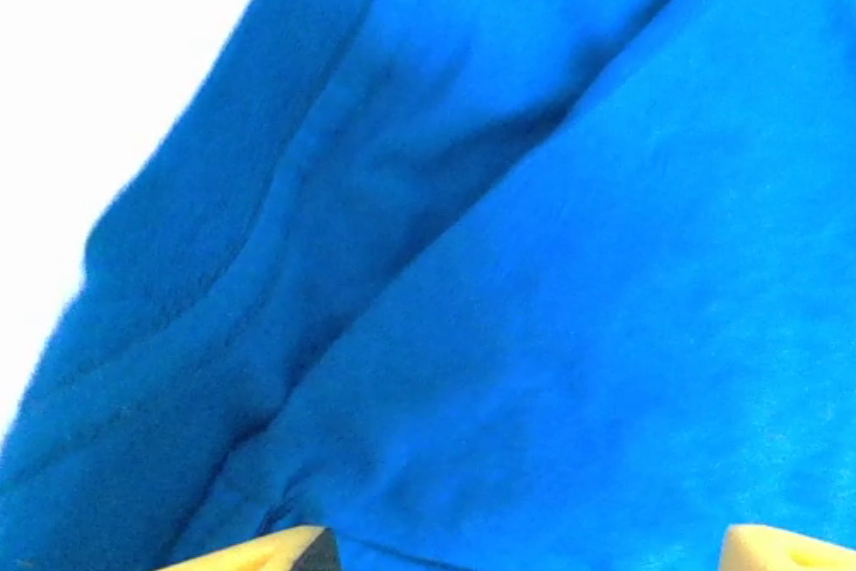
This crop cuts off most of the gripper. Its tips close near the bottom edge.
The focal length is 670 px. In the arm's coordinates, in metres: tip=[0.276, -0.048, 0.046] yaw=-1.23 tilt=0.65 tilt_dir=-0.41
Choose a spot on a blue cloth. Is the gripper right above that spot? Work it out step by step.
Blue cloth: at (619, 279)
Spot straight below the gripper: (440, 500)
Offset right in the picture ≈ 0.038 m
Offset up in the picture ≈ 0.041 m
Picture right, in the arm's axes = (cos(yaw), sin(yaw)) = (cos(-1.23), sin(-1.23)) = (0.334, -0.942)
Picture up, in the arm's axes = (-sin(yaw), cos(yaw)) = (0.942, 0.334)
Move = offset right × picture right + offset up × picture up = 0.038 × (0.334, -0.942) + 0.041 × (0.942, 0.334) = (0.051, -0.022) m
New position = tip + move = (0.276, -0.048) + (0.051, -0.022) = (0.327, -0.070) m
Distance to move = √(0.051² + (-0.022)²) = 0.056 m
Lined up (within 0.02 m)? 0.056 ≥ 0.02, so no
